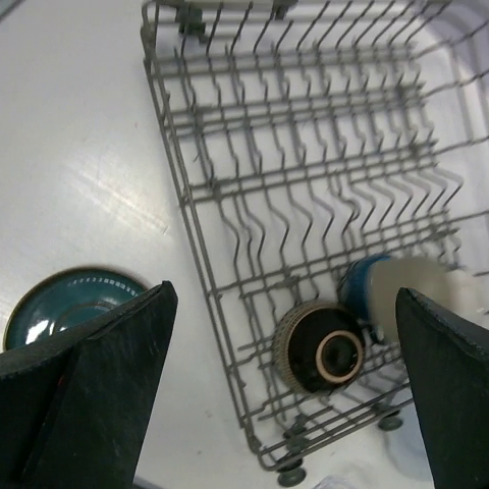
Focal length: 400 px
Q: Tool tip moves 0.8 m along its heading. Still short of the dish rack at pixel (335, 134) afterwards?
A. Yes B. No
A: B. No
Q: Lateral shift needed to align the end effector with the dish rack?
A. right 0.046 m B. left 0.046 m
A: A. right 0.046 m
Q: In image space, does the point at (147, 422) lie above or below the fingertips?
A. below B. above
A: A. below
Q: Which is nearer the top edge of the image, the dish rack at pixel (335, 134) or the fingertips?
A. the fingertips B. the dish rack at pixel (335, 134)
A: B. the dish rack at pixel (335, 134)
